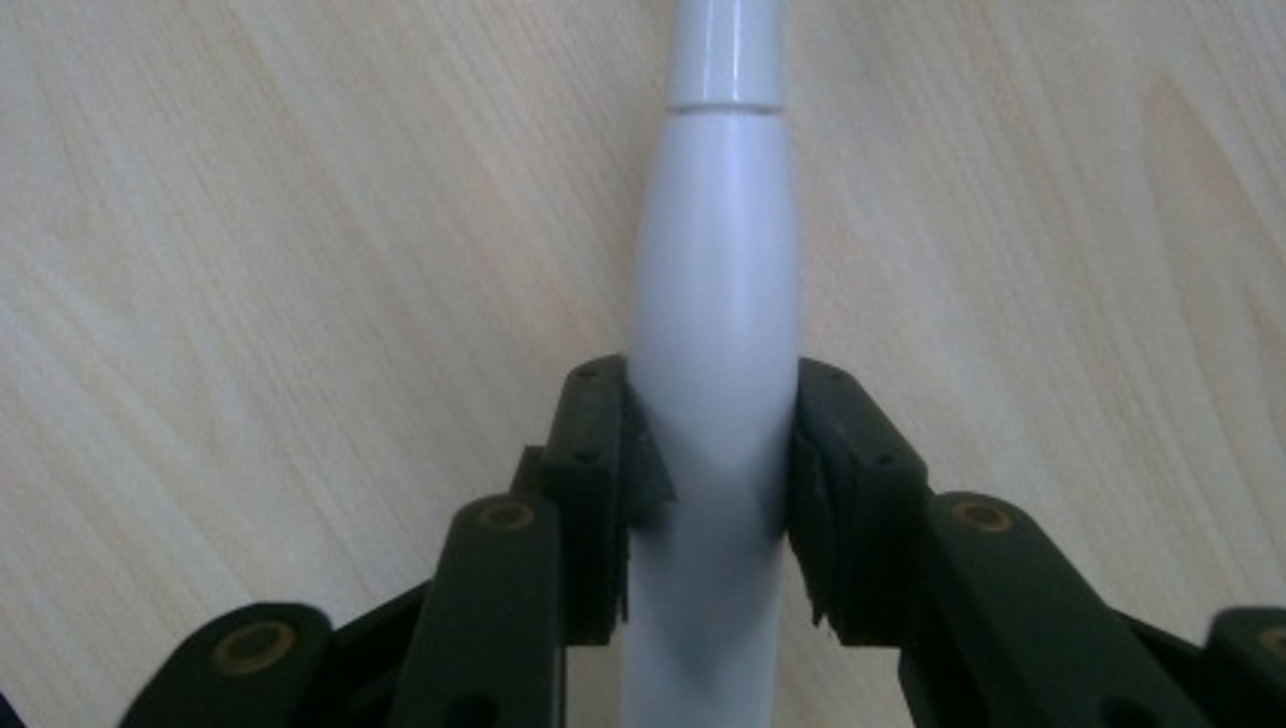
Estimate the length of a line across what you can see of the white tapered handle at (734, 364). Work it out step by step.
Actual span ≈ 2.2 cm
Endpoints: (628, 361), (795, 367)
Span in the image = √((795 - 628)² + (367 - 361)²) = 167 px
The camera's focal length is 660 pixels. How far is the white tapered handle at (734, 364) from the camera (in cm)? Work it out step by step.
Depth = focal length · actual span / span in the image = 660 · 2.2 / 167 = 8.7 cm
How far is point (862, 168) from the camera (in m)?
0.13
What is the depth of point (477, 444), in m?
0.13
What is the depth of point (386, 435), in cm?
13.0
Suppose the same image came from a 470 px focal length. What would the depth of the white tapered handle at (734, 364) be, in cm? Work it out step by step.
Depth = focal length · actual span / span in the image = 470 · 2.2 / 167 = 6.2 cm
